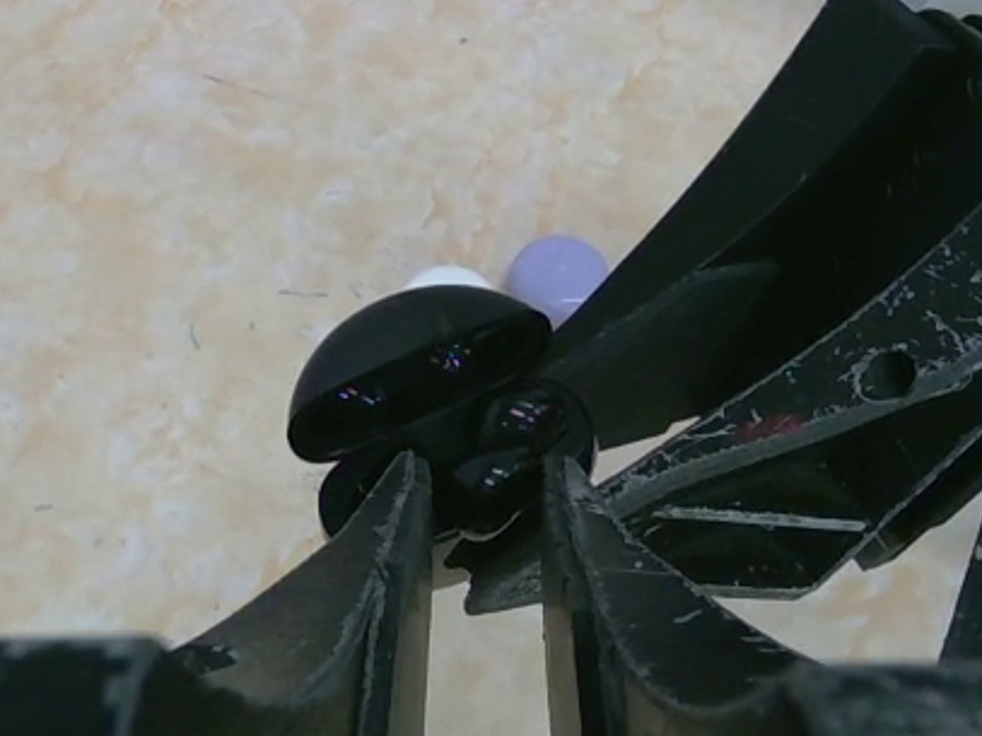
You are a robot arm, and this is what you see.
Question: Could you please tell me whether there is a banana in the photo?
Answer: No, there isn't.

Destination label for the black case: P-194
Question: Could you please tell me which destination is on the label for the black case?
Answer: P-194

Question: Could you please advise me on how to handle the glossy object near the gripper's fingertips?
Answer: Please hold it gently, as its smooth, shiny surface could slip or get scratched.

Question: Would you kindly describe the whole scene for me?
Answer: Dark, worn gripper fingers reach in from the bottom of the photo towards an open, glossy black case with rounded shiny pieces inside. Another dark mechanical arm or gripper comes in from the right. Behind the case, a round lilac object and part of a white one rest on a mottled beige surface.

